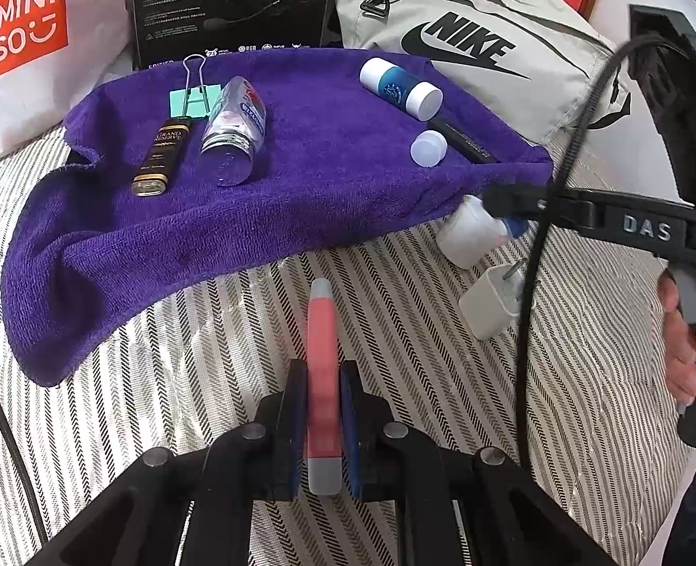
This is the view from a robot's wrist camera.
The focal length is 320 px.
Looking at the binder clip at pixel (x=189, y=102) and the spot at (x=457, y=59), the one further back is the spot at (x=457, y=59).
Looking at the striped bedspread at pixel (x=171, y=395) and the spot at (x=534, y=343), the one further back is the spot at (x=534, y=343).
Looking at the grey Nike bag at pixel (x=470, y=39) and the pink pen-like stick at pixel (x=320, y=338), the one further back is the grey Nike bag.
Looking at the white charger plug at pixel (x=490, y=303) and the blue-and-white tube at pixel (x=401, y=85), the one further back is the blue-and-white tube.
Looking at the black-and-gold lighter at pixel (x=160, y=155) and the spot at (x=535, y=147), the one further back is the spot at (x=535, y=147).
